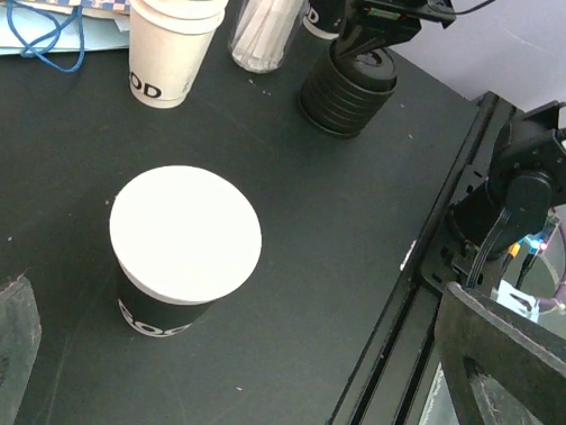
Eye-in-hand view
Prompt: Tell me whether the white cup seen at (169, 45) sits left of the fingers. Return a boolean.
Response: True

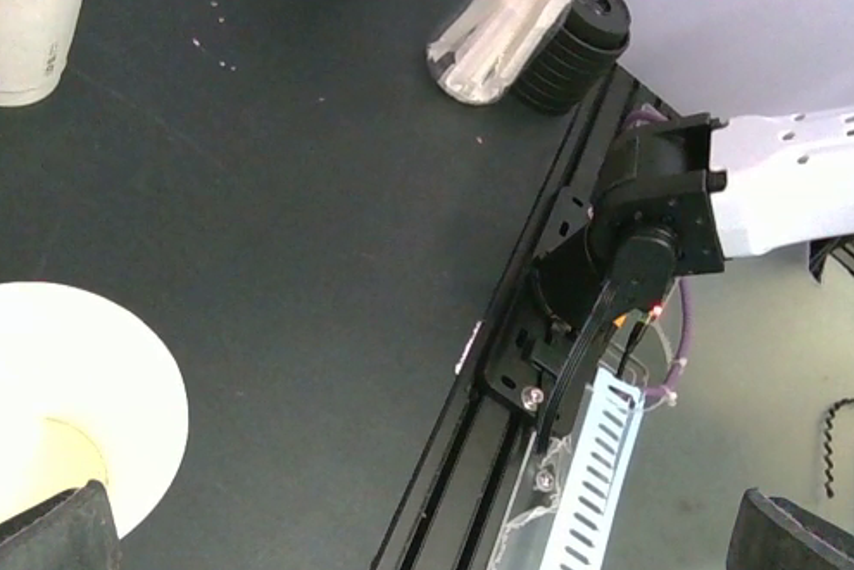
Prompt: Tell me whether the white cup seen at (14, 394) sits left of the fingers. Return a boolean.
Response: True

